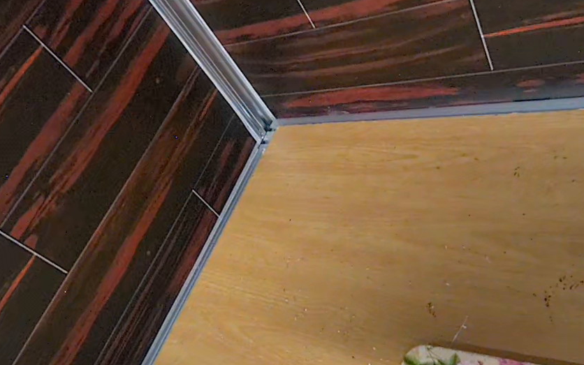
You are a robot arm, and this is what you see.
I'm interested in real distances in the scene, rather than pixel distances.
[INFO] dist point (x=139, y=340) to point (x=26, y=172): 0.310 m
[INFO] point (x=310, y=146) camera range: 0.807 m
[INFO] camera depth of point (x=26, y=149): 0.653 m
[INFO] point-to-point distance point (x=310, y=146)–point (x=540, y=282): 0.432 m
